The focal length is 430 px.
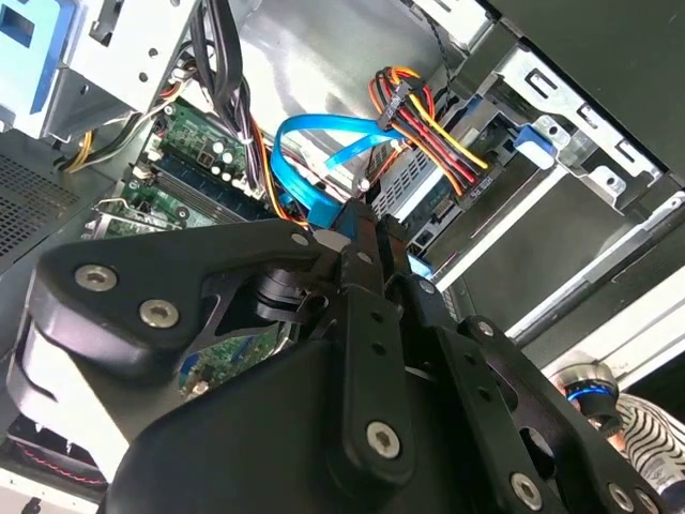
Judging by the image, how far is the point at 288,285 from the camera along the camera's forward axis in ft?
0.35

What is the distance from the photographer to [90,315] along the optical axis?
0.06 m

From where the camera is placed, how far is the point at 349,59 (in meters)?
0.30

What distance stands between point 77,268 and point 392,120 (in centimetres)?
14.3

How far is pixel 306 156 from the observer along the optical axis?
0.934ft

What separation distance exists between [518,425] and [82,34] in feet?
0.62

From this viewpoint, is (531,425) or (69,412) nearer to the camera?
(69,412)

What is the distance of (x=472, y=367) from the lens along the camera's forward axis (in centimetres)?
8.9

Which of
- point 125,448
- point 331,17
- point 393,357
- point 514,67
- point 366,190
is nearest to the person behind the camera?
point 125,448

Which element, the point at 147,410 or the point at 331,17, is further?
the point at 331,17

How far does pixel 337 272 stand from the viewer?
11.3 centimetres

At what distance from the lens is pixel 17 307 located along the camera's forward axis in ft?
0.97

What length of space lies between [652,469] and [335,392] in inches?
32.64

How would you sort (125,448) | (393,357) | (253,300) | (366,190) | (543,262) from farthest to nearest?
1. (366,190)
2. (543,262)
3. (253,300)
4. (393,357)
5. (125,448)

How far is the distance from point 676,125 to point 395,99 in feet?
0.34

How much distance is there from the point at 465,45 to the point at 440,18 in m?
0.01

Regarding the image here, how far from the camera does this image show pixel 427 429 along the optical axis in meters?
0.08

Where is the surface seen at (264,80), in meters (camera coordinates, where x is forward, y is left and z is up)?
(0.316, 0.056, 0.130)

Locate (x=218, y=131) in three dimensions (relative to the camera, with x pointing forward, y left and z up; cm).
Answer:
(31.6, 9.1, 9.2)

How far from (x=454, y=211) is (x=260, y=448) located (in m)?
0.15

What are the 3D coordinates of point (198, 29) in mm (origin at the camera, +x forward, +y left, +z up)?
(194, 66, 104)

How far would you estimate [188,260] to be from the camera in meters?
0.08

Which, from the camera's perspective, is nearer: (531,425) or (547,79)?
(531,425)
